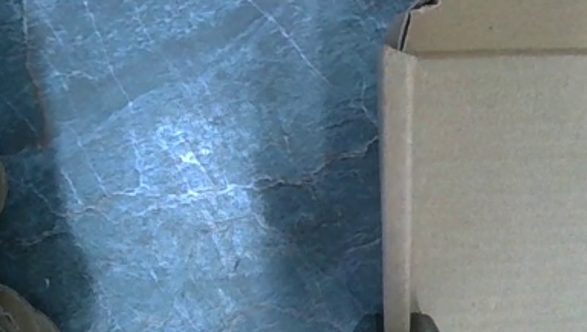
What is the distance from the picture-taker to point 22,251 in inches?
5.96

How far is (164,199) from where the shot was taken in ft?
0.487

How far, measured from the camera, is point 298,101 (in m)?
0.144

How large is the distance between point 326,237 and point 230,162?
0.086ft

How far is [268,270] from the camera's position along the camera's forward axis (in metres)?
0.149

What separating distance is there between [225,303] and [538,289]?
0.072m

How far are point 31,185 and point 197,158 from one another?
35 mm

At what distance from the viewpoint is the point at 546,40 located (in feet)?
0.450

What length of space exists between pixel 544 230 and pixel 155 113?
88mm

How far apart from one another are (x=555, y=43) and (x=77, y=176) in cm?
10.5

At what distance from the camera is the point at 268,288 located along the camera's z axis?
0.491 ft

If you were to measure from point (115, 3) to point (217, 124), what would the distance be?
3.0 centimetres

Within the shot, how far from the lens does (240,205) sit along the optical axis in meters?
0.148

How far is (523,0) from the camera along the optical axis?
0.133m

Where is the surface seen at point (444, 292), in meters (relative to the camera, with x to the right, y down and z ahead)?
(0.034, 0.029, 0.146)

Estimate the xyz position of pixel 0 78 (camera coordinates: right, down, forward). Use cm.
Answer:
(-5.7, -1.7, 14.7)

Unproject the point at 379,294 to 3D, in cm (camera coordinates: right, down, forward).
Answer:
(2.0, 2.9, 14.9)

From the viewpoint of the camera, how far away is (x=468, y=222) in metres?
0.143
